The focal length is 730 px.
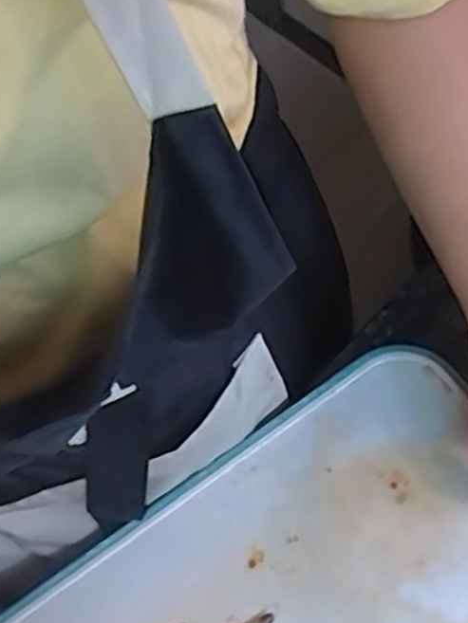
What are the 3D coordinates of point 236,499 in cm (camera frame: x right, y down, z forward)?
(0.1, 11.7, 44.7)

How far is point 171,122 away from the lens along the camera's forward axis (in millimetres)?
225

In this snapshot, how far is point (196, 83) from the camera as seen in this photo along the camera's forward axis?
0.723 feet

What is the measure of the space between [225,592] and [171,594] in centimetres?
3.3

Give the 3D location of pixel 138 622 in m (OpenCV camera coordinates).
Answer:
(-0.058, 0.185, 0.419)

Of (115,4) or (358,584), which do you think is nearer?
(115,4)

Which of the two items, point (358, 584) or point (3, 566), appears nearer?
point (358, 584)

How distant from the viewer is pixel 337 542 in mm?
422

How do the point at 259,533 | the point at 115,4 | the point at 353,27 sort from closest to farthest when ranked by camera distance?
1. the point at 115,4
2. the point at 353,27
3. the point at 259,533

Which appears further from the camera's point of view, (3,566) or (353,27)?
(3,566)

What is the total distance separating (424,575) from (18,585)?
274mm

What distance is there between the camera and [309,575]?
1.361 feet

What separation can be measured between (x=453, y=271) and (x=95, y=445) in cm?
20.4

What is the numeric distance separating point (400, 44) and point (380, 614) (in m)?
0.30

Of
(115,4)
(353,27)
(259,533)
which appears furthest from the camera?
(259,533)

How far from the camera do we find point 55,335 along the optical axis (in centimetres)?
32.6

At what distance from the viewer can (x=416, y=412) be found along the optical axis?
448 millimetres

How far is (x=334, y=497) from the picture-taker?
1.430ft

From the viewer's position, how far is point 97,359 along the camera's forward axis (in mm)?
334

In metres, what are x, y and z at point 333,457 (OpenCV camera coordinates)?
(0.062, 0.092, 0.447)

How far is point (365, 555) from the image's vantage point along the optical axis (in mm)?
414

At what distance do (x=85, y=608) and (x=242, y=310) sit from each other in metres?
0.24

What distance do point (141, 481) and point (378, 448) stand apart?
14.7cm
